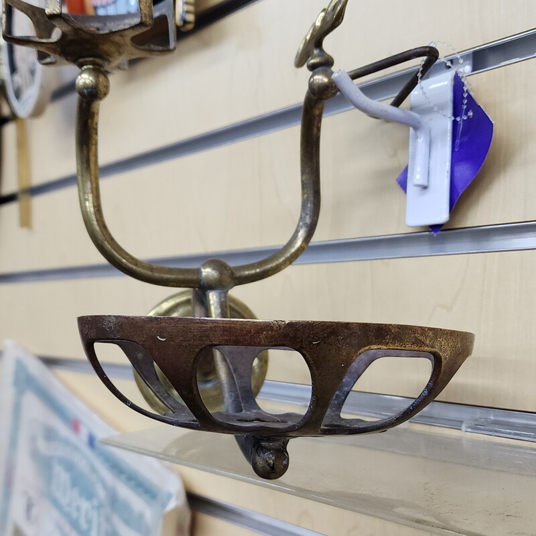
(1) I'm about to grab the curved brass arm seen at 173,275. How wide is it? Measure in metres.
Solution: It measures about 0.089 metres.
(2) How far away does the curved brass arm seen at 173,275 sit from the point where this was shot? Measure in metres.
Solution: I'd estimate 0.290 metres.
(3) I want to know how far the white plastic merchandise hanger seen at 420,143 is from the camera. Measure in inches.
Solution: Looks like 12.1 inches.
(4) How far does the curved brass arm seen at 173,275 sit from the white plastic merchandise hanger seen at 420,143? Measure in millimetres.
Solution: About 106 millimetres apart.
